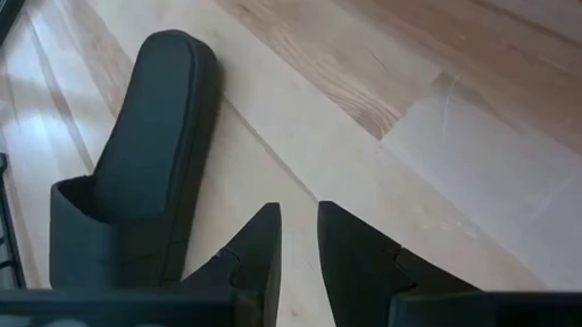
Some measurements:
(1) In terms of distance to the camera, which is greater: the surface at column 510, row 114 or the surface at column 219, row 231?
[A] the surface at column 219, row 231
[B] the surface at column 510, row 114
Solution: [A] the surface at column 219, row 231
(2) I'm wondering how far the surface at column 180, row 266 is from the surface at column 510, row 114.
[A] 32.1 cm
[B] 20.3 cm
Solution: [B] 20.3 cm
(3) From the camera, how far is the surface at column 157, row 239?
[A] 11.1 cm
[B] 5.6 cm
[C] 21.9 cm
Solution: [C] 21.9 cm
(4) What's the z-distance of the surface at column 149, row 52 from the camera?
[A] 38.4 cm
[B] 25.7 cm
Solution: [B] 25.7 cm
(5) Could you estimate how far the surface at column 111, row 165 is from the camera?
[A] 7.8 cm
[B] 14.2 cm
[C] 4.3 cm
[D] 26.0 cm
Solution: [D] 26.0 cm
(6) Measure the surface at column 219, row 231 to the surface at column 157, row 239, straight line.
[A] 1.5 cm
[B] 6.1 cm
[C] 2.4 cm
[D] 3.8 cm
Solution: [D] 3.8 cm
